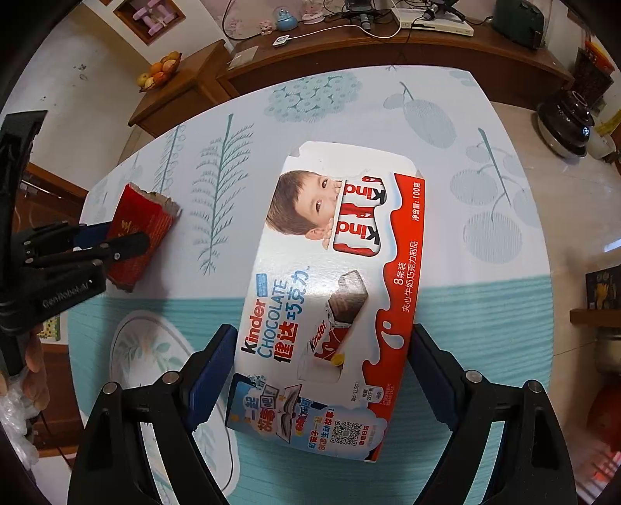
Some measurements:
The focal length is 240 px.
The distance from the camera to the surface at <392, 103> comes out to 0.149 m.
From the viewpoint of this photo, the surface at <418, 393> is 0.104 m away.
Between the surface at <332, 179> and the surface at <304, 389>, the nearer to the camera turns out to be the surface at <304, 389>.
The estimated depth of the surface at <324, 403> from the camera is 0.087 m.
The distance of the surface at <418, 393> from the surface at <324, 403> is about 0.054 m.
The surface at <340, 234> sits 0.106 m from the camera.
